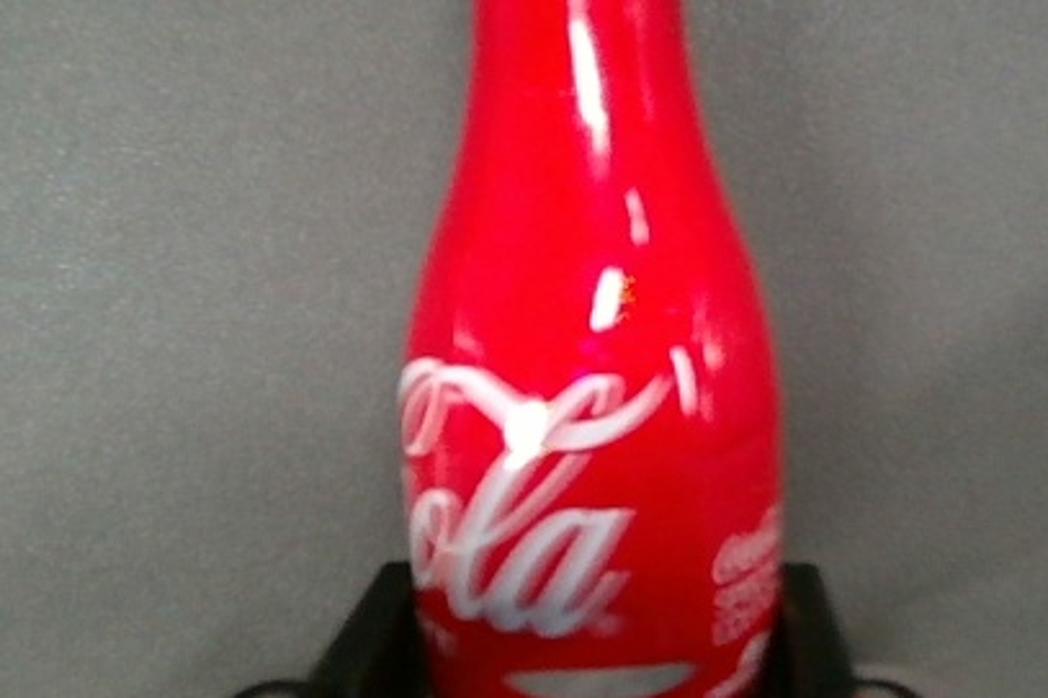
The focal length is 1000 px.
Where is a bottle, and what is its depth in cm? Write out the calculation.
Position in the image: (590, 369)
Opposite edges: (410, 335), (762, 321)
Span in the image = √((762 - 410)² + (335 - 321)²) = 352 px
Physical span ≈ 4.4 cm
Distance = focal length × physical span / span in the image = 1000 × 4.4 / 352 = 12.5 cm
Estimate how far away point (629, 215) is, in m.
0.117
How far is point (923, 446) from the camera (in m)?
0.163
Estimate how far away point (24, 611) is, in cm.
16.3
